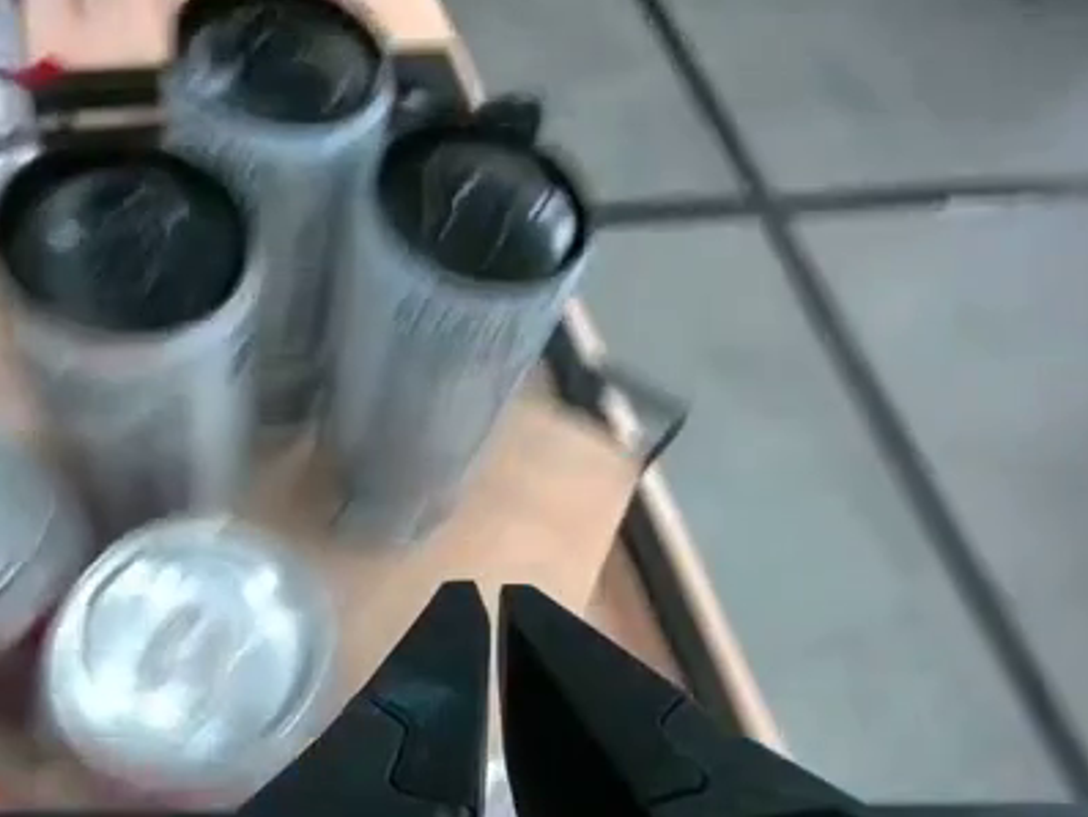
Exceeds 8 centimeters in width: the silver Diet Coke can at pixel (x=110, y=237)?
a: Yes
b: No
Answer: b
how long is the thing, the silver Diet Coke can at pixel (x=110, y=237)
a: 10 centimeters
b: 4 centimeters
c: 6 centimeters
Answer: a
Camera-to-silver Diet Coke can at pixel (x=110, y=237) range?
a: 11 centimeters
b: 18 centimeters
Answer: b
